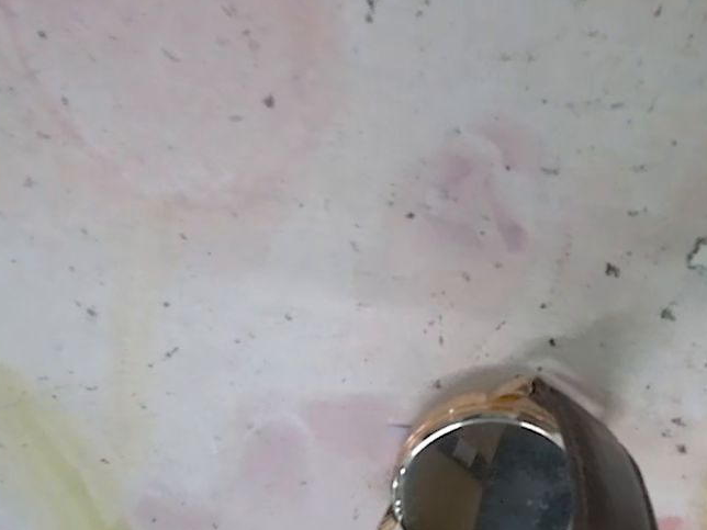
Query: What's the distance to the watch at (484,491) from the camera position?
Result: The distance between the lens and the watch at (484,491) is 14.8 cm.
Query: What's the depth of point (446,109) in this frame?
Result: Along the camera's viewing axis, point (446,109) is 12.5 cm out.
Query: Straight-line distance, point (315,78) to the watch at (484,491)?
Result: The distance separating point (315,78) and the watch at (484,491) is roughly 8.1 cm.
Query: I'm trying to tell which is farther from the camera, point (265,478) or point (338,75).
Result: Comparing point (265,478) with point (338,75), the object at greater depth is point (265,478).
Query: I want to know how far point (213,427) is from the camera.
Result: From the viewpoint of this photo, point (213,427) is 16.3 cm away.
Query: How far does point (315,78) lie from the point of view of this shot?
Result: From the viewpoint of this photo, point (315,78) is 12.8 cm away.
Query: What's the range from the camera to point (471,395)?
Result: In this image, the depth of point (471,395) is roughly 14.7 cm.
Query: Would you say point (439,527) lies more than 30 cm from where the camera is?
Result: no
